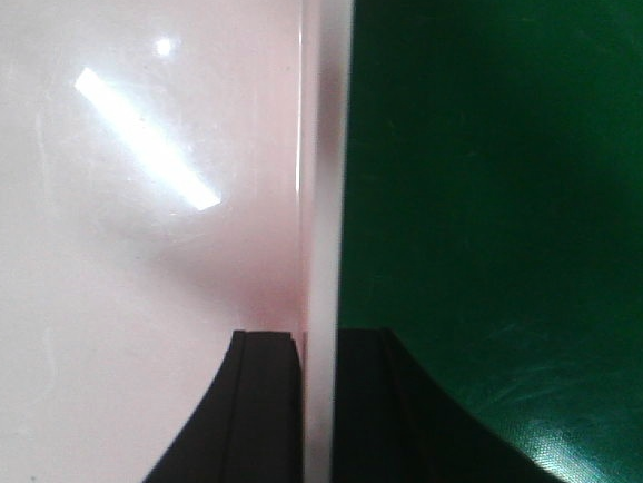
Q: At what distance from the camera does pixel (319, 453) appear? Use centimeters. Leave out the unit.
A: 7.8
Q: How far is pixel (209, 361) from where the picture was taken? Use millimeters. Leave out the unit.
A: 182
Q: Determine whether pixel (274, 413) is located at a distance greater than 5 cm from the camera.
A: yes
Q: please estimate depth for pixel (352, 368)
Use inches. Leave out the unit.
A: 3.7
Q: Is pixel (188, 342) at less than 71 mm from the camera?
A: no
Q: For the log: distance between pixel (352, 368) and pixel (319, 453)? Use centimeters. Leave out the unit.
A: 1.9
